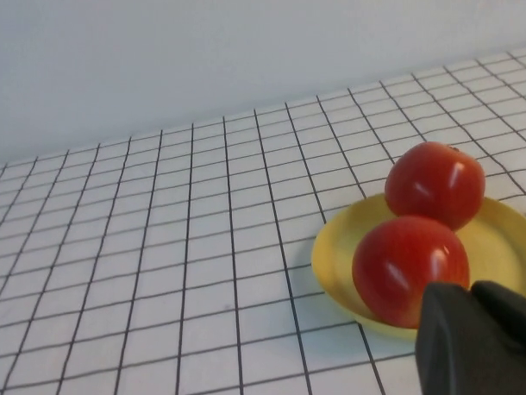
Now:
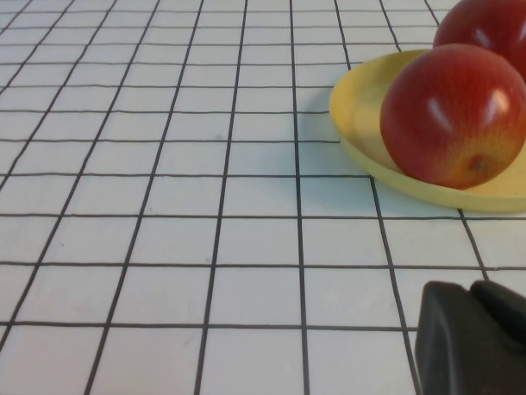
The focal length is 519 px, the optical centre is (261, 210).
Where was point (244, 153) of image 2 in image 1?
[251, 317]
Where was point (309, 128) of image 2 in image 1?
[300, 282]
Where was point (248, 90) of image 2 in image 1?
[244, 255]
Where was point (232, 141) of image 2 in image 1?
[239, 308]
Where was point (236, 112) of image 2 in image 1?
[237, 279]
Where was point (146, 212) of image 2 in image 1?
[180, 394]
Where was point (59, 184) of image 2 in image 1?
[104, 380]
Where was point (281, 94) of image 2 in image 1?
[271, 253]
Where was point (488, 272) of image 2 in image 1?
out of view
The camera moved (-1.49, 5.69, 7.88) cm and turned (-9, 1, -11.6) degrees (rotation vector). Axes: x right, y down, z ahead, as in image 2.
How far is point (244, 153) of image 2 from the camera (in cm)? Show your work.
Match in image 1: (251, 317)
Lens distortion: small
Corrected for the turn = (251, 317) rotated by (9, -1, 11.6) degrees = (229, 230)
Parallax in y = 230 - 153 = 77 px
Pixels from centre = 230 - 210 = 20 px
Depth = (focal length · move down - pixels from centre · move ahead) / parallax = (519 · 5.69 - 20 · 7.88) / 77 = (2953.11 - 157.6) / 77 = 2795.51 / 77 = 36.3 cm
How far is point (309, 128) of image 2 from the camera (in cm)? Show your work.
Match in image 1: (300, 282)
Lens distortion: small
Corrected for the turn = (300, 282) rotated by (9, -1, 11.6) degrees = (284, 206)
Parallax in y = 206 - 128 = 78 px
Pixels from centre = 206 - 210 = -4 px
Depth = (focal length · move down - pixels from centre · move ahead) / parallax = (519 · 5.69 - (-4) · 7.88) / 78 = (2953.11 - (-31.52)) / 78 = 2984.63 / 78 = 38.3 cm
